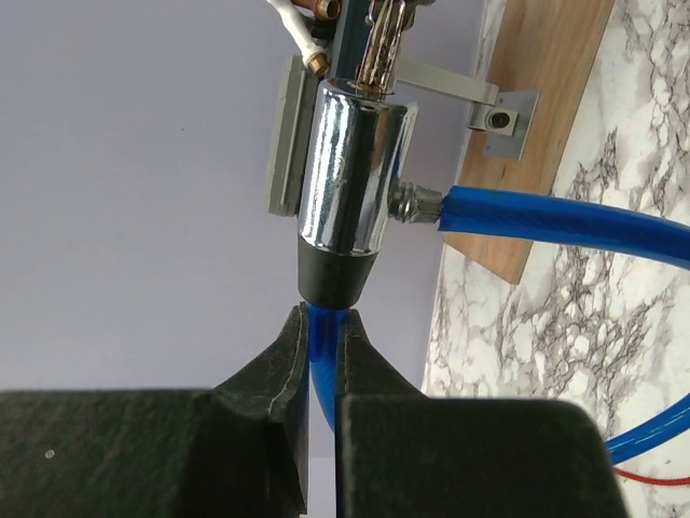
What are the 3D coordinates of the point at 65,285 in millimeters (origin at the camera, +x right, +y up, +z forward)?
(-451, -34, 666)

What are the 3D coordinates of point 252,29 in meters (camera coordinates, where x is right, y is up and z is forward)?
(-0.152, 0.375, 0.670)

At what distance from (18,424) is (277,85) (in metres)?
0.74

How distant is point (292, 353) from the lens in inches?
3.91

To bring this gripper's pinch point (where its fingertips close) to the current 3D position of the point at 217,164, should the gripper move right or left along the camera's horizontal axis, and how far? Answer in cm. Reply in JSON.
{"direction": "left", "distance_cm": 20.8}

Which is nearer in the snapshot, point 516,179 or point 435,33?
point 516,179

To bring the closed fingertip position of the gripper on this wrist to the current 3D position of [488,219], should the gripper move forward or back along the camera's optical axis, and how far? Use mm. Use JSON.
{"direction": "back", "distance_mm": 38}

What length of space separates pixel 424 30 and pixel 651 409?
2.241ft

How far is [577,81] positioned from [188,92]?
0.56 m

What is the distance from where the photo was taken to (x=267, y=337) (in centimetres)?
75.9

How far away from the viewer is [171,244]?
695 millimetres

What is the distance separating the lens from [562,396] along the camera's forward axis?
20.43 inches

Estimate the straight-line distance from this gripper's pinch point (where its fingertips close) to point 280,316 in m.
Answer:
0.62

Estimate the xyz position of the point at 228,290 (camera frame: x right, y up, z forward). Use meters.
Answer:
(-0.207, -0.046, 0.729)

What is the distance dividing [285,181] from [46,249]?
1.354ft

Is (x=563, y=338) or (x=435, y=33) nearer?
(x=563, y=338)

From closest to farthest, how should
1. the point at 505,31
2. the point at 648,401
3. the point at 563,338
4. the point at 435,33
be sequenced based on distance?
the point at 648,401 → the point at 563,338 → the point at 505,31 → the point at 435,33

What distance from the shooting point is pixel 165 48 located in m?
0.64

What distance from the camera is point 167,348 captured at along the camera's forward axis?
28.27 inches

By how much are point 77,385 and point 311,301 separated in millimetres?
741

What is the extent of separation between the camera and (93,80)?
628 mm

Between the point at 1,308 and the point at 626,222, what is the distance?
81.9cm

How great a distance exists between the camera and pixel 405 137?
0.10m

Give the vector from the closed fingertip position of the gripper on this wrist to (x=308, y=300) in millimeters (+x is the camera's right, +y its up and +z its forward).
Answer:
(-5, 8, -23)

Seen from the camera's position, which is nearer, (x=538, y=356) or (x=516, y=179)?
(x=538, y=356)

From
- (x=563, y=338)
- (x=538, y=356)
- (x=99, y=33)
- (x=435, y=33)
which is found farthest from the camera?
(x=435, y=33)

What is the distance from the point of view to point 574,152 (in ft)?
1.78
